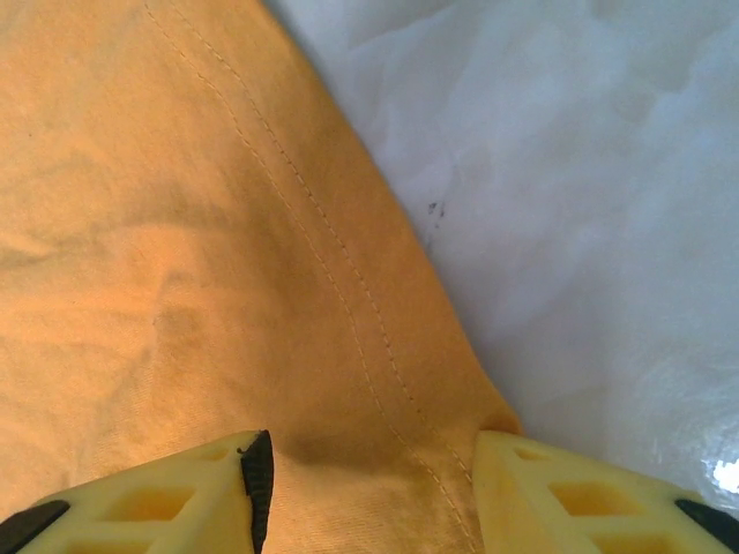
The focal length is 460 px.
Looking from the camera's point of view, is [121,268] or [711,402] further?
[121,268]

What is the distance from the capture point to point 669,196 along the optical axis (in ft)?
0.259

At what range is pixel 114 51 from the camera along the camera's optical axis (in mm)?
118

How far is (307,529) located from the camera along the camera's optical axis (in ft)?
0.367

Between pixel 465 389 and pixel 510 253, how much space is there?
0.030 m

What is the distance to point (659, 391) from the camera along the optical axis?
83mm

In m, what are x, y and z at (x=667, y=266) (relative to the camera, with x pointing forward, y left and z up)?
(0.080, -0.053, 0.003)

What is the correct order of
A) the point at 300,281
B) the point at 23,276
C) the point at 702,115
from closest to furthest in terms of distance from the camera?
the point at 702,115 → the point at 300,281 → the point at 23,276

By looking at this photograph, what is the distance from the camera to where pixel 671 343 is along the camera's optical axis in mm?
81

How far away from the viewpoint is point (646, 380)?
0.083 metres

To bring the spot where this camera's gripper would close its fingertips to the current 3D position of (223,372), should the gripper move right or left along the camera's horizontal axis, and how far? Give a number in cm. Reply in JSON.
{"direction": "left", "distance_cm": 3.8}

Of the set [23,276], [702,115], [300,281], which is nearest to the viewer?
[702,115]

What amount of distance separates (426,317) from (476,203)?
2.6cm

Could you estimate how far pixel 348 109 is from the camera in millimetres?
98

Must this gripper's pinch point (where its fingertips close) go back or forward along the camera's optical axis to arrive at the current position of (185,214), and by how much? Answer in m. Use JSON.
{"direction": "forward", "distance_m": 0.022}

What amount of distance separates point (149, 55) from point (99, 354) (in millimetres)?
84

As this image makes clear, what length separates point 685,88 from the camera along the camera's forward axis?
7.6 centimetres

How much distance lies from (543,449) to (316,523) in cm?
6.2

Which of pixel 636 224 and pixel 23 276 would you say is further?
pixel 23 276

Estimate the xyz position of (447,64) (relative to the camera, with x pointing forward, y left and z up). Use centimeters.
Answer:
(9.0, -1.5, 4.3)

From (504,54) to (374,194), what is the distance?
37mm

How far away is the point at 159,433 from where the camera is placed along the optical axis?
0.414 ft

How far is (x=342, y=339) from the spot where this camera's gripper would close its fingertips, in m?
0.025

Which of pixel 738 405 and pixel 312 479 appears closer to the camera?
pixel 738 405

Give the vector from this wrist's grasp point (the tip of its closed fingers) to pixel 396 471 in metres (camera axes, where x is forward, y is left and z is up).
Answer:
(0.009, -0.005, -0.007)

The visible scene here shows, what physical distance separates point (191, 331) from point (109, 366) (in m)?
0.033

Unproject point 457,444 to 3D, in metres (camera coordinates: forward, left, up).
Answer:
(0.097, -0.019, -0.035)
